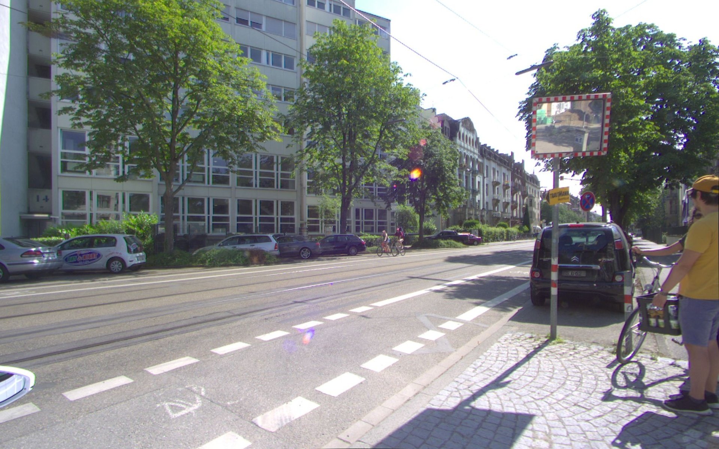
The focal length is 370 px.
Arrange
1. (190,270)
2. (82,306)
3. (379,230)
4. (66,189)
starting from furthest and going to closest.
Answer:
(379,230), (66,189), (190,270), (82,306)

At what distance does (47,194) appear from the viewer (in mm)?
23733

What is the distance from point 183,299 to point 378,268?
801cm

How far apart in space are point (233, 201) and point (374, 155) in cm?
1211

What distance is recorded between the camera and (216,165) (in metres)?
33.9

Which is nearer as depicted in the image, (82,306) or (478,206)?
(82,306)

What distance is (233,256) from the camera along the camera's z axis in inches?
667

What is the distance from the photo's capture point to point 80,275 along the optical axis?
1309 cm

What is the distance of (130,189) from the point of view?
25.1 m

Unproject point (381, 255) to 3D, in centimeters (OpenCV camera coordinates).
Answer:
(142, 152, 2430)

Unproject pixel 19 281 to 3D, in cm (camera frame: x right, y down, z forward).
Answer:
(-1053, 149, 1135)

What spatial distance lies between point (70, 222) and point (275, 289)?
2226 centimetres

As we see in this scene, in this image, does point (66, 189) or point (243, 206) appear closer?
point (66, 189)

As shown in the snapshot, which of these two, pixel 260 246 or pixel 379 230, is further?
pixel 379 230

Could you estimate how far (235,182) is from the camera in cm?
2994

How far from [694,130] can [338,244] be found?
2339 centimetres

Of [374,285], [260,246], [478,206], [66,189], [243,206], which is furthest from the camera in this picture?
[478,206]

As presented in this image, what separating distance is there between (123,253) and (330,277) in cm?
822

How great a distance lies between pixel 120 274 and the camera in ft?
43.3

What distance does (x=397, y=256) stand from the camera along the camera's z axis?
23.3 m

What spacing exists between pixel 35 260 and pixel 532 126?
1427 centimetres

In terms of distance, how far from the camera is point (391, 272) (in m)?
13.4

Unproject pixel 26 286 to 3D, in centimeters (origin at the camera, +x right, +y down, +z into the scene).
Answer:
(-909, 146, 1001)
